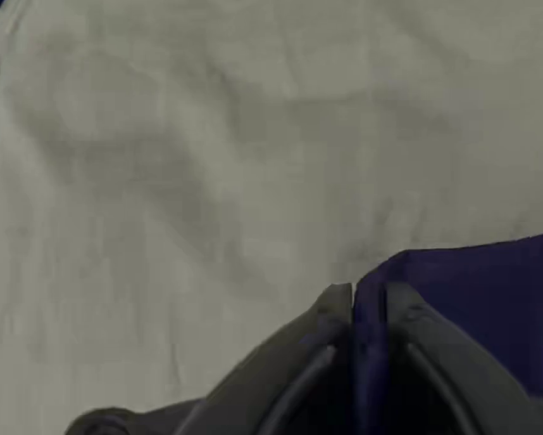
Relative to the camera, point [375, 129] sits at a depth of 180 millimetres.
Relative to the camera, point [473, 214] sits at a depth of 155 millimetres.
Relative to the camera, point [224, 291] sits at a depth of 176 millimetres.
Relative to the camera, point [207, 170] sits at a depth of 196 millimetres.
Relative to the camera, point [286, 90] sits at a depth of 199 millimetres.
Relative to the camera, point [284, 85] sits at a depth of 200 millimetres.
